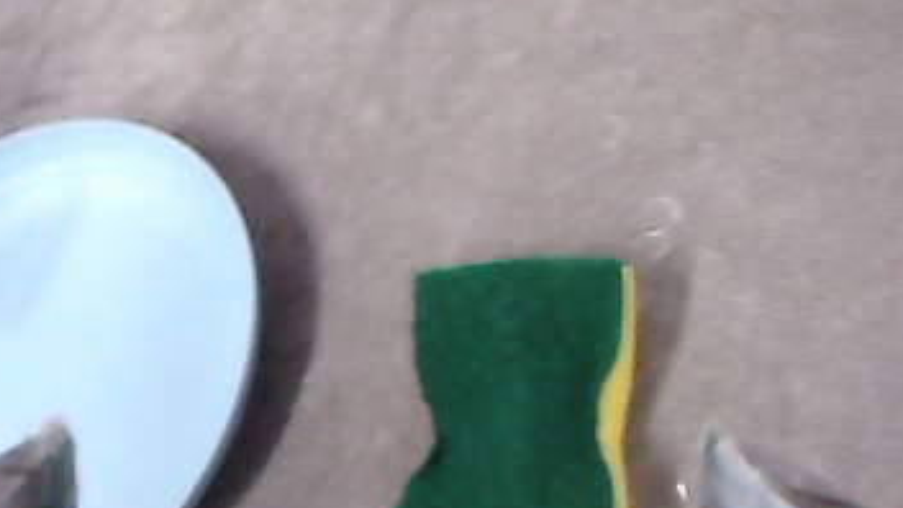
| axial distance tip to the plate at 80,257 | 325 mm |
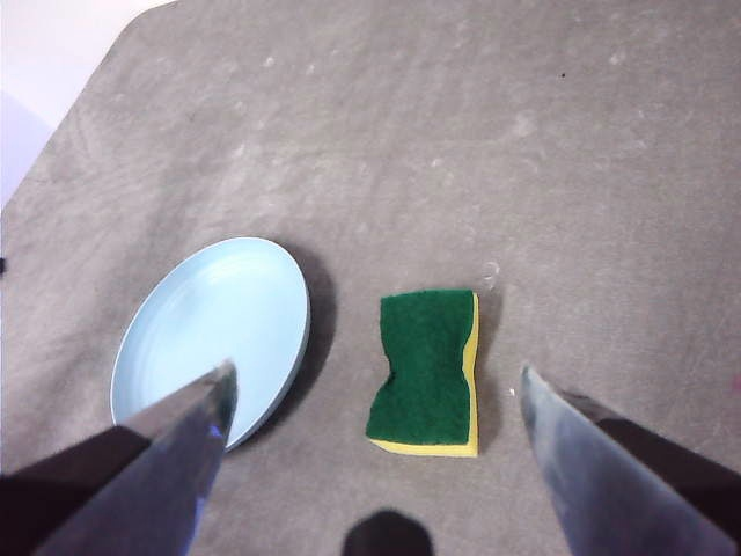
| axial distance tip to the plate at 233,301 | 318 mm |
